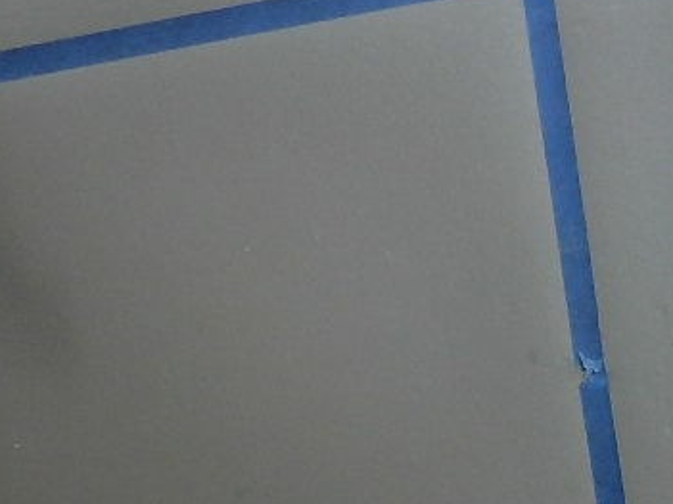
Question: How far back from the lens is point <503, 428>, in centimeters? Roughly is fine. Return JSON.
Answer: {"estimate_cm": 31}

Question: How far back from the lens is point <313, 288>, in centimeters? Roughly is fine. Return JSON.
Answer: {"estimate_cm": 31}

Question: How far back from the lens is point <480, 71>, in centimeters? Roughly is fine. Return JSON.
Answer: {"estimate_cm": 30}

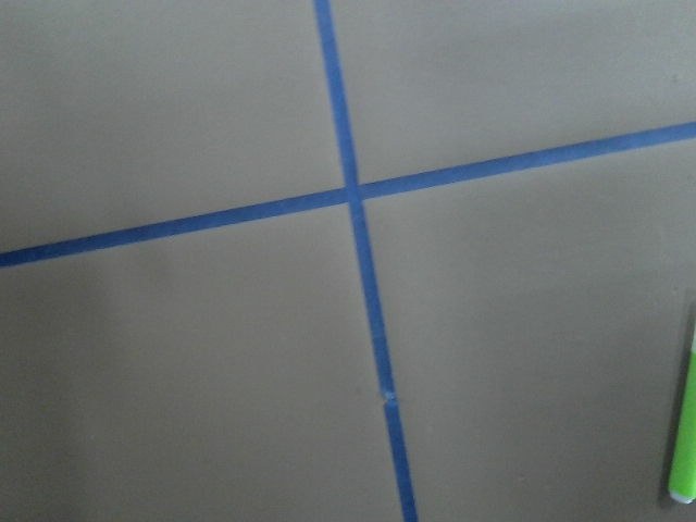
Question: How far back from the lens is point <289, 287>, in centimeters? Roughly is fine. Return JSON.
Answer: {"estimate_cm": 33}

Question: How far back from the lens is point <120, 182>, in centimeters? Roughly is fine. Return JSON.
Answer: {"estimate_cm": 33}

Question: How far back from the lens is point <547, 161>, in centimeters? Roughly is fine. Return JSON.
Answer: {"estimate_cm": 32}

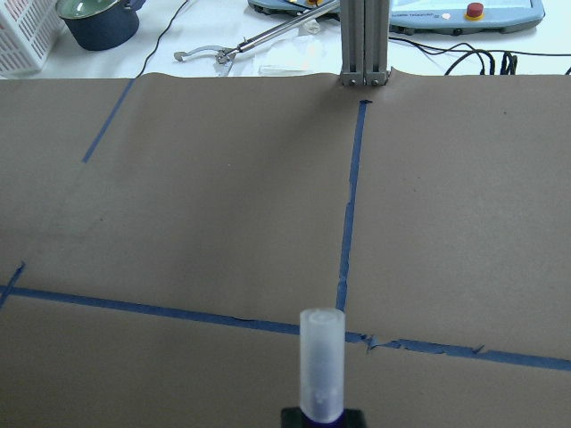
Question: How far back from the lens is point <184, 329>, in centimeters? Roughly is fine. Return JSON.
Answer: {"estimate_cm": 44}

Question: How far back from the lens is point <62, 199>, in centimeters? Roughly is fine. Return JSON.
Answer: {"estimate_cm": 58}

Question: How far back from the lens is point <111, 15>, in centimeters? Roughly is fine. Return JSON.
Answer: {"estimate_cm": 94}

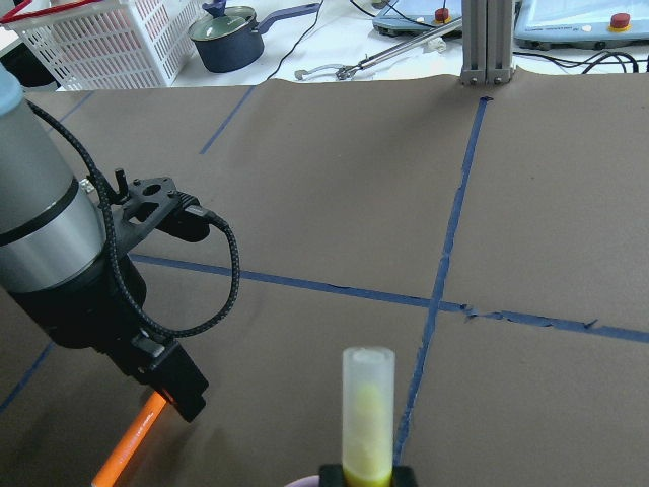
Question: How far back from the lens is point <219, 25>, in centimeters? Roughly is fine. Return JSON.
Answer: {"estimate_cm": 111}

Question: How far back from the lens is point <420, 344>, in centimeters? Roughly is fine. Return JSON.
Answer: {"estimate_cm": 42}

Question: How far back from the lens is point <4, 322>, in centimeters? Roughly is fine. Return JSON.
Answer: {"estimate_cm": 57}

